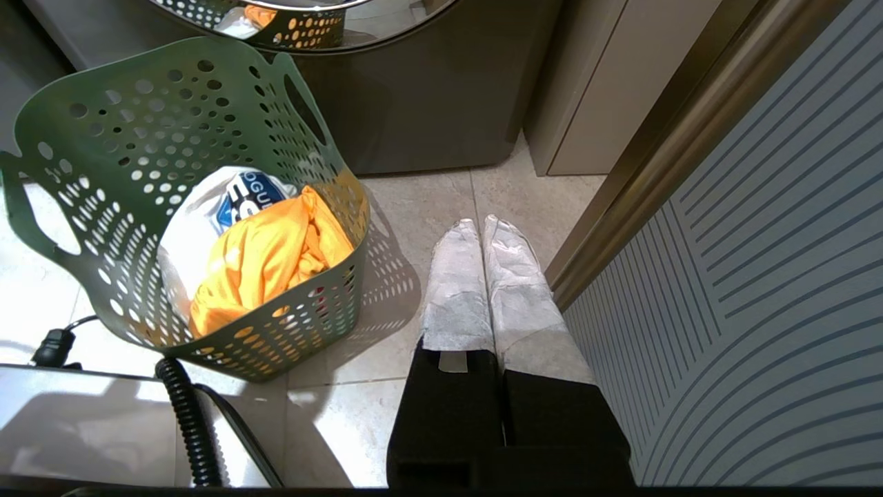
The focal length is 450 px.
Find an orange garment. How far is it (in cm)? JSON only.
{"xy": [262, 255], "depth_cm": 59.3}
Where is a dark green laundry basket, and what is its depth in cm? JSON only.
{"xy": [123, 138], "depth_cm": 58.7}
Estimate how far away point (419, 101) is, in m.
0.695
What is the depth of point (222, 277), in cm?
58.8
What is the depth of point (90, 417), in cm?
39.9
